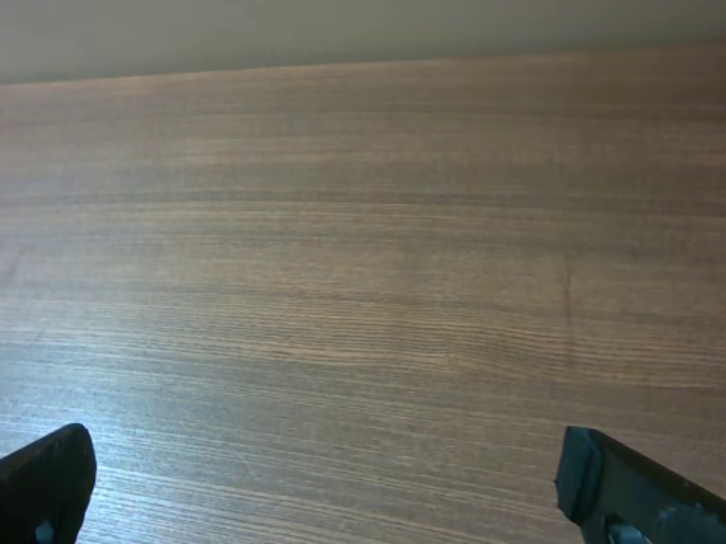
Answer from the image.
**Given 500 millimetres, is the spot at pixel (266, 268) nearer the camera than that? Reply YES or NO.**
YES.

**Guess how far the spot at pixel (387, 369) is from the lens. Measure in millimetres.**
Approximately 314 millimetres.

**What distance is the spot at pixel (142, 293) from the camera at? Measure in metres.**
Approximately 0.37 metres.

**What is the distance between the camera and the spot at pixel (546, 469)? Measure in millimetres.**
Approximately 269 millimetres.

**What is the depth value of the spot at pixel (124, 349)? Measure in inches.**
Approximately 13 inches.

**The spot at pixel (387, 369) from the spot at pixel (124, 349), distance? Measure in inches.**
Approximately 7 inches.

